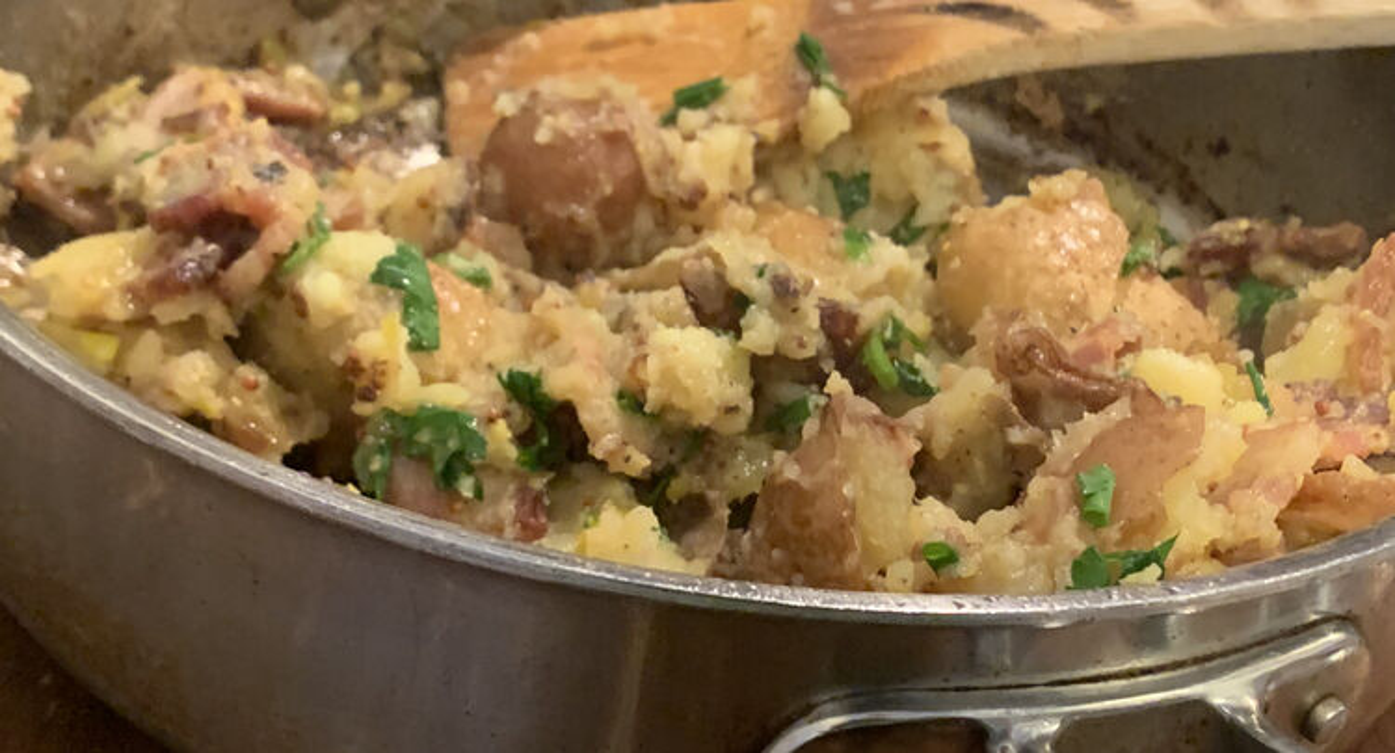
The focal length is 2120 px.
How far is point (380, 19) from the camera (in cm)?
55.3
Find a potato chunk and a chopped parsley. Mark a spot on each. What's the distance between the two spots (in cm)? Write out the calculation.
Potato chunk: at (836, 502), depth ≈ 37.7 cm
Chopped parsley: at (425, 445), depth ≈ 41.4 cm
Difference across the image ≈ 7.9 cm
Depth difference = 41.4 - 37.7 = 3.7 cm
Distance = √(difference across the image² + depth difference²) = √(7.9² + 3.7²) = 8.7 cm
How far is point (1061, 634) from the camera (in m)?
0.33
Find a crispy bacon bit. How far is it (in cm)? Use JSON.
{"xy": [1273, 240], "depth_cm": 50.8}
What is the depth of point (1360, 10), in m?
0.46
